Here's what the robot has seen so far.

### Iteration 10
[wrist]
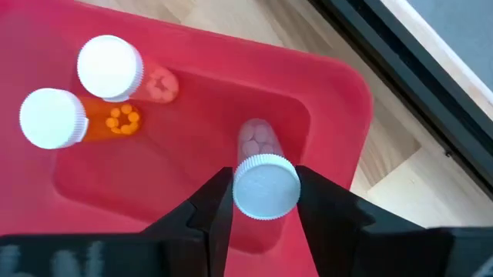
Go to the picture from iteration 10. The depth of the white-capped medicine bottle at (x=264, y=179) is 9.4 cm.
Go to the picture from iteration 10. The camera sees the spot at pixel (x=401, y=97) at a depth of 15.2 cm.

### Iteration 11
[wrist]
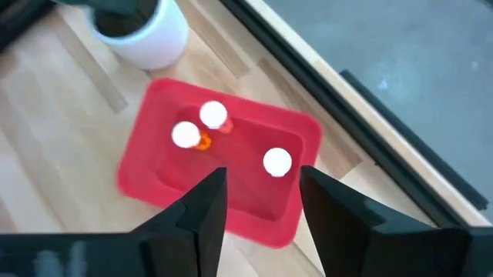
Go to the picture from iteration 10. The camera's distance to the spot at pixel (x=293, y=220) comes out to 16.2 cm.
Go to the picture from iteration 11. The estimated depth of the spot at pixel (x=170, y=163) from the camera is 31.7 cm.
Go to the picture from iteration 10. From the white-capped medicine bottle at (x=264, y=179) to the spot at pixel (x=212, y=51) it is 5.8 cm.
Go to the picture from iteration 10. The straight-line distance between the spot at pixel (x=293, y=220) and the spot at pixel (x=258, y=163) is 8.6 cm.
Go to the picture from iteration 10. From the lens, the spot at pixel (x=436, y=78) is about 13.4 cm away.
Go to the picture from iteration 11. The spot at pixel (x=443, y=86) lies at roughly 105.4 cm from the camera.
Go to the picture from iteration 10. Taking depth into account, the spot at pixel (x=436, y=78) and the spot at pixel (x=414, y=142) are 4.1 cm apart.
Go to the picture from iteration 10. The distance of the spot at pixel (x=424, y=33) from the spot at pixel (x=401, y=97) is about 3.9 cm.
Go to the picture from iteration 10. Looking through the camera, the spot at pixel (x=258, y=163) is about 9.3 cm away.
